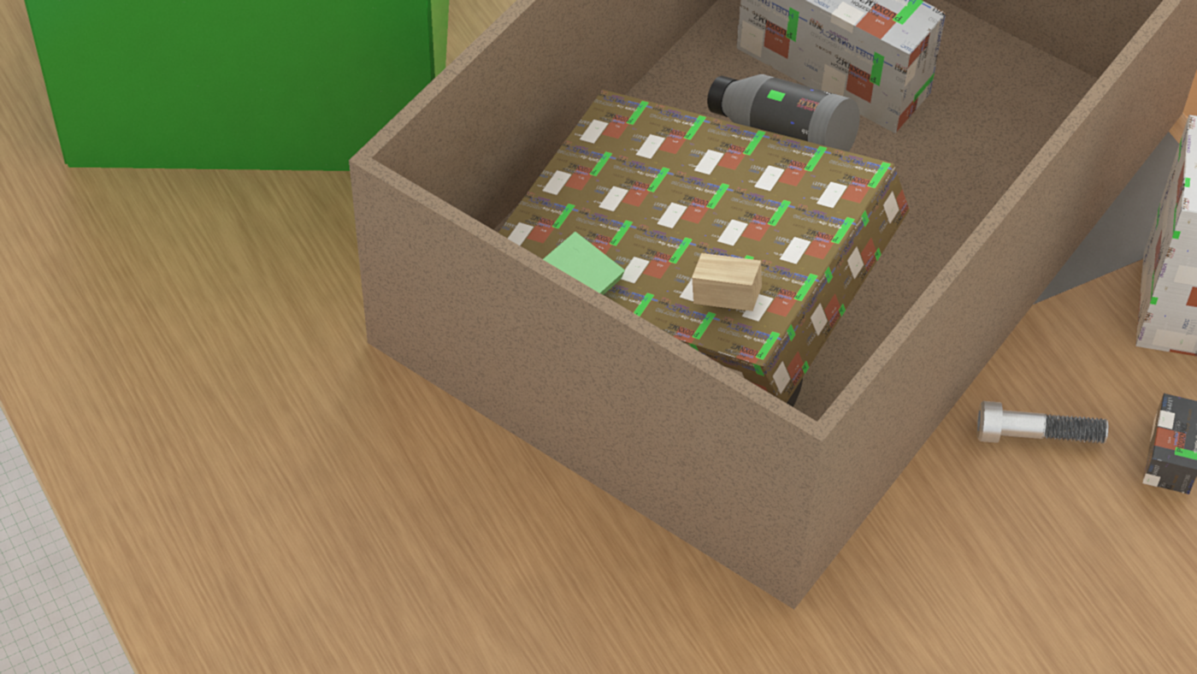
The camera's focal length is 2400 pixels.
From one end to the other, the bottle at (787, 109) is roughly 0.12 m.
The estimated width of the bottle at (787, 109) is 0.04 m.
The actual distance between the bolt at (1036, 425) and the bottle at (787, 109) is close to 0.30 m.
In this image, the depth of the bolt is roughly 1.82 m.
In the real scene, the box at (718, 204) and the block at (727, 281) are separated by 0.11 m, point to point.
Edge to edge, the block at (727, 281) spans 0.05 m.
